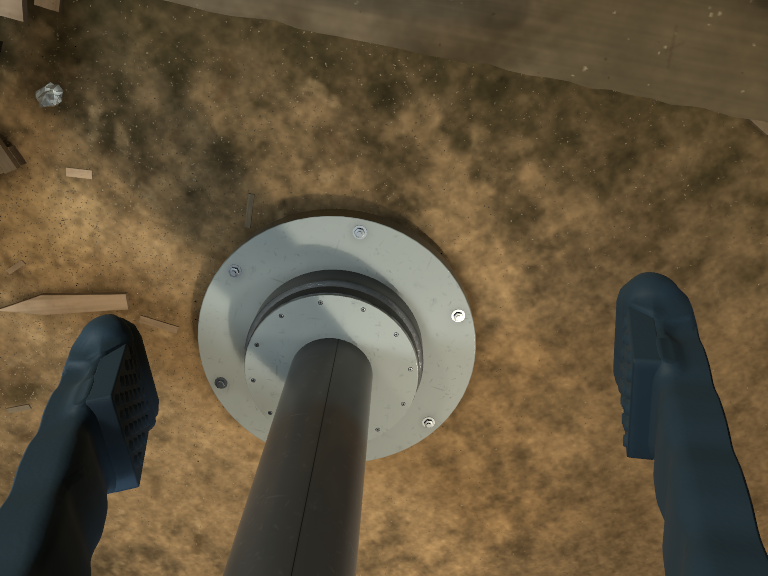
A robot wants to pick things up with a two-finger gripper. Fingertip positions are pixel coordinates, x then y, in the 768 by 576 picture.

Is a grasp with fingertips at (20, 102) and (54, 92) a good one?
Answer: No

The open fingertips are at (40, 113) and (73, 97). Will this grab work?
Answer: No

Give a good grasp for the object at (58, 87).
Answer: [[28, 97], [73, 90]]

